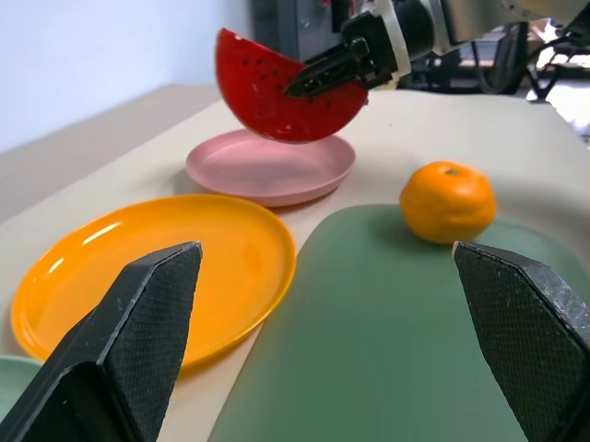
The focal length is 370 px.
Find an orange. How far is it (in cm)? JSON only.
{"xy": [447, 200], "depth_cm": 27.7}
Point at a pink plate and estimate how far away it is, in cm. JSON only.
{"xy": [273, 174], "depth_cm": 41.6}
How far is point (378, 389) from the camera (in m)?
0.198
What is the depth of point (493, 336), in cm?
8.2
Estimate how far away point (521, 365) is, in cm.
7.2
